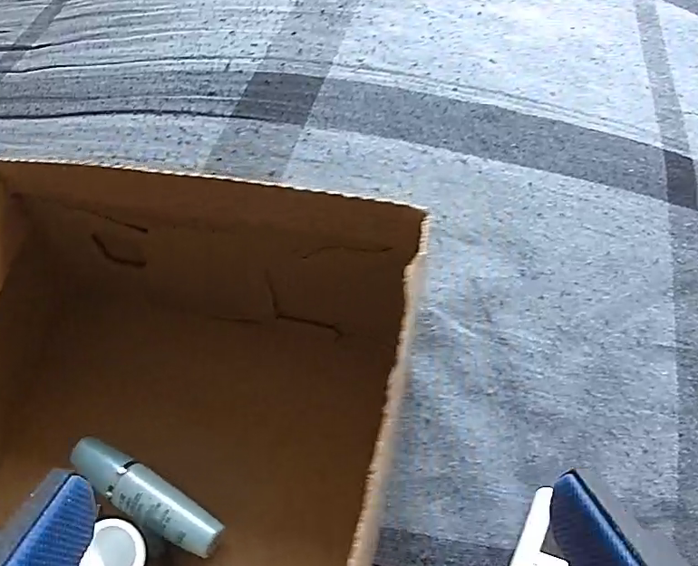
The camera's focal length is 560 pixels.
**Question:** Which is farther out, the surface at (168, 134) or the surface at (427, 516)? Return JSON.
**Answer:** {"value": "surface at (168, 134)"}

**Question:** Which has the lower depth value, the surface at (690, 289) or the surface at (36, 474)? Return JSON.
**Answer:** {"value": "surface at (36, 474)"}

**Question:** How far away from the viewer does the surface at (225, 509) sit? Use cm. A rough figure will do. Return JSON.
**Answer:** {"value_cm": 26}

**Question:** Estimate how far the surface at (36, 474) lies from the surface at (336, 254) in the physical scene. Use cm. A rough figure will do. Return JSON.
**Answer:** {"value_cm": 21}

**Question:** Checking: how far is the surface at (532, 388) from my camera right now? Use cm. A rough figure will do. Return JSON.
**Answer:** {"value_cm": 29}

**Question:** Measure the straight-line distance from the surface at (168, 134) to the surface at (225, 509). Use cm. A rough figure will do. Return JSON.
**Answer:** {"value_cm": 26}

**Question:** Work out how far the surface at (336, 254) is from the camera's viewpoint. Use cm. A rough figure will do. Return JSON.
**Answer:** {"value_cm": 24}

